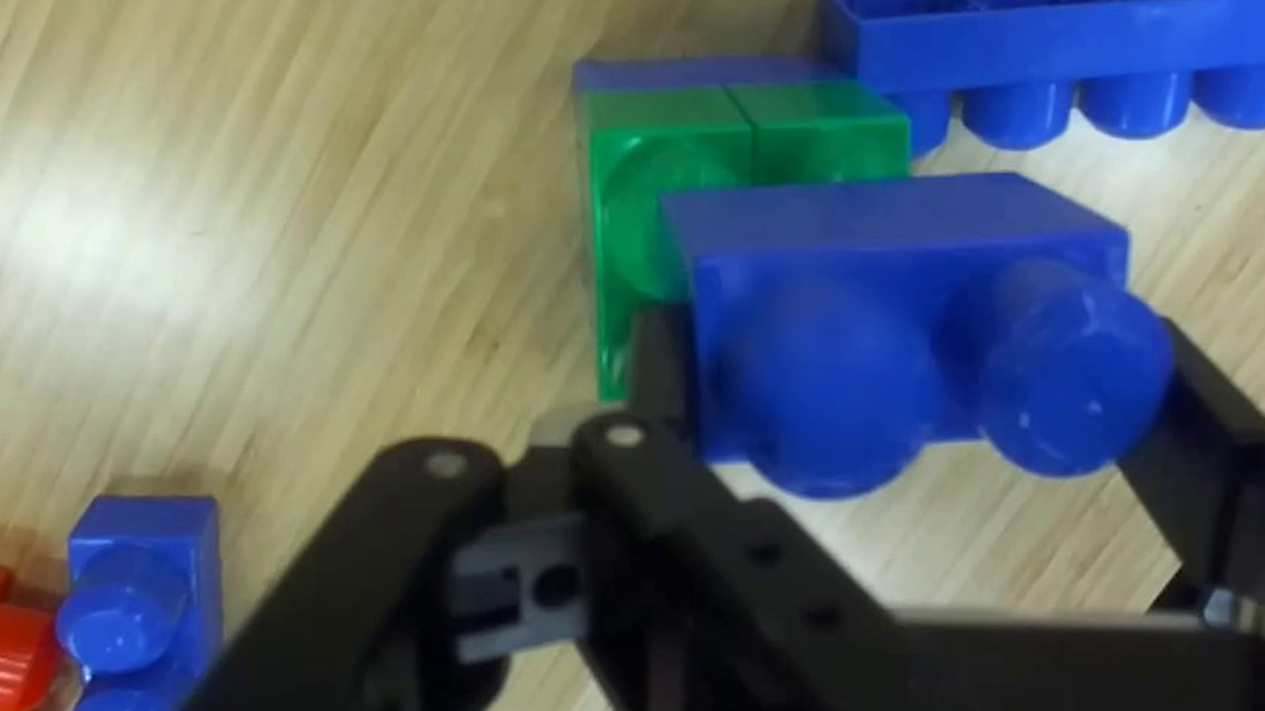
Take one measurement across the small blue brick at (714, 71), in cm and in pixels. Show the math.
True size: about 6.0 cm
Endpoints: (574, 76), (835, 68)
Size in pixels = sqrt((835 - 574)^2 + (76 - 68)^2) = 261 px
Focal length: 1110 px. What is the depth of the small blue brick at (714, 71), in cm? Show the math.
Distance = focal length * true size / size in pixels = 1110 * 6.0 / 261 = 25.5 cm
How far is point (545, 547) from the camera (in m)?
0.114
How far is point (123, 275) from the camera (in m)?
0.277
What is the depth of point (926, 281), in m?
0.154
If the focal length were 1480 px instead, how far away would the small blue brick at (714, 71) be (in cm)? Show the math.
Distance = focal length * true size / size in pixels = 1480 * 6.0 / 261 = 34.0 cm
